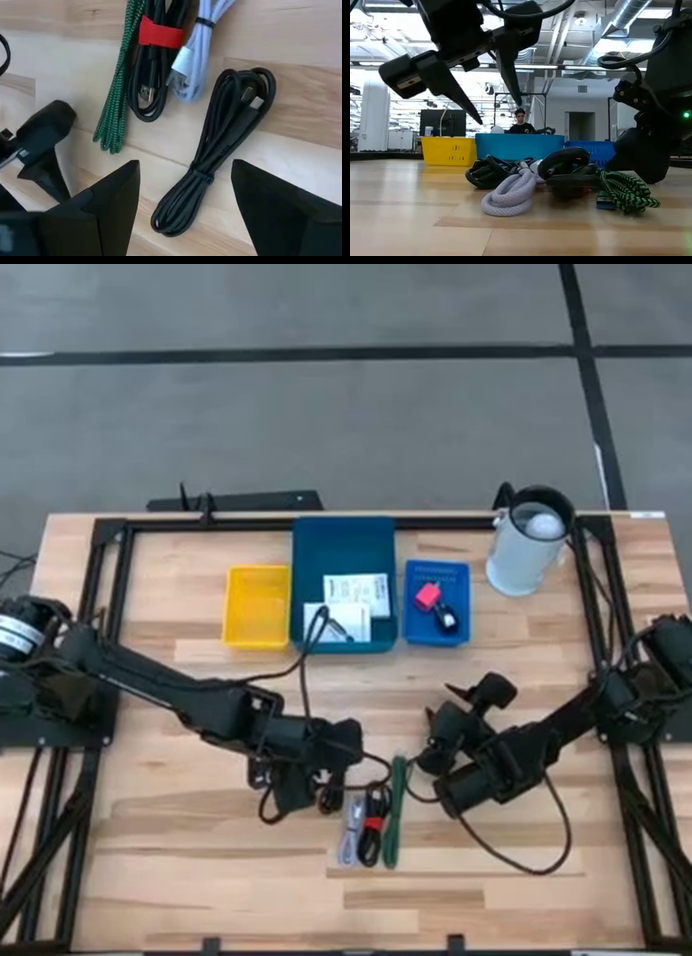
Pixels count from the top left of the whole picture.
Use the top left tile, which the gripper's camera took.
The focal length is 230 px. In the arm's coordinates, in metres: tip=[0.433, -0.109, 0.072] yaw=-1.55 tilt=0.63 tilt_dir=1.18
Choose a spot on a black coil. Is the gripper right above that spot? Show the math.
Black coil: pixel (211, 153)
Spot straight below the gripper: (227, 151)
Gap right in the picture ≈ -0.011 m
Gap up in the picture ≈ -0.003 m
Picture right, in the arm's axes = (cos(yaw), sin(yaw)) = (cos(-1.55), sin(-1.55)) = (0.021, -1.000)
Picture up, in the arm's axes = (-sin(yaw), cos(yaw)) = (1.000, 0.021)
Move = gap right * picture right + gap up * picture up = -0.011 * (0.021, -1.000) + (-0.003) * (1.000, 0.021) = (-0.003, 0.011) m
Target = tip + move = (0.433, -0.109) + (-0.003, 0.011) = (0.430, -0.098) m
Length of the move = sqrt((-0.003)^2 + 0.011^2) = 0.011 m
Lined up (within 0.02 m)? 0.011 < 0.02, so yes
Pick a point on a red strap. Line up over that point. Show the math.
Red strap: pixel (162, 33)
Spot straight below the gripper: (227, 151)
Gap right in the picture ≈ -0.041 m
Gap up in the picture ≈ 0.079 m
Picture right, in the arm's axes = (cos(yaw), sin(yaw)) = (cos(-1.55), sin(-1.55)) = (0.021, -1.000)
Picture up, in the arm's axes = (-sin(yaw), cos(yaw)) = (1.000, 0.021)
Move = gap right * picture right + gap up * picture up = -0.041 * (0.021, -1.000) + 0.079 * (1.000, 0.021) = (0.078, 0.043) m
Target = tip + move = (0.433, -0.109) + (0.078, 0.043) = (0.511, -0.066) m
Length of the move = sqrt(0.078^2 + 0.043^2) = 0.089 m
Lined up before moving (within 0.02 m)? 0.089 >= 0.02, so no
